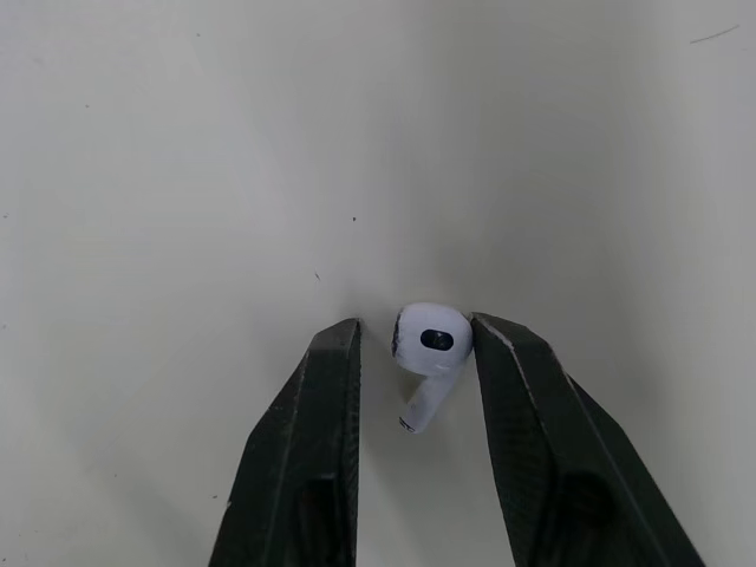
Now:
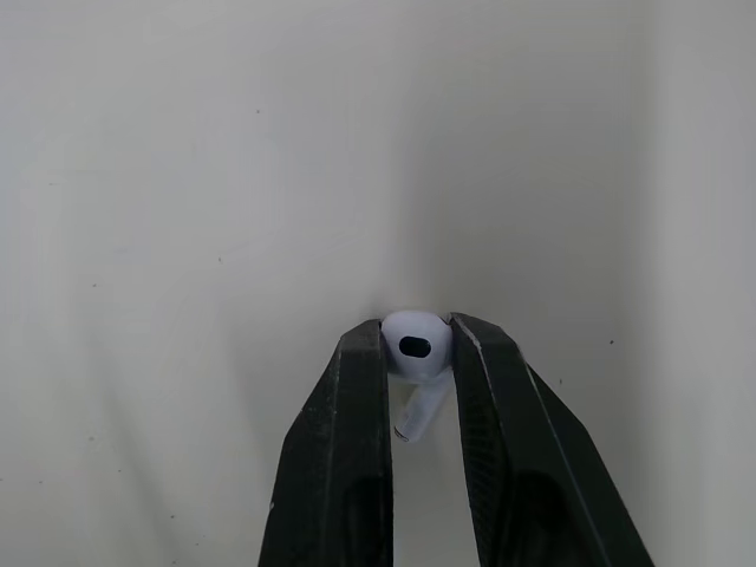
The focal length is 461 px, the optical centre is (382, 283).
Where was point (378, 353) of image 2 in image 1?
on the gripper
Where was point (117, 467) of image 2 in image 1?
out of view
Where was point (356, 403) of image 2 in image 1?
on the gripper
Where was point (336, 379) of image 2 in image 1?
on the gripper
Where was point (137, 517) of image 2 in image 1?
out of view
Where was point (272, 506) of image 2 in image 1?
on the gripper
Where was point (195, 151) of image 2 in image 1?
out of view
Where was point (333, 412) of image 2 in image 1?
on the gripper
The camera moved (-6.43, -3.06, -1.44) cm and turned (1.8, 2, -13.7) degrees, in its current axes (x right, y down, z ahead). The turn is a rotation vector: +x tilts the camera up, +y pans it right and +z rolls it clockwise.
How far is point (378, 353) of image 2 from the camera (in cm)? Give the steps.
Match in image 1: it moves with the camera, so can't triangulate
Estimated depth ≈ 7.8 cm
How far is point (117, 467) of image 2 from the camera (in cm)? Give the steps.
Match in image 1: out of view, so can't triangulate
Estimated depth ≈ 10.8 cm
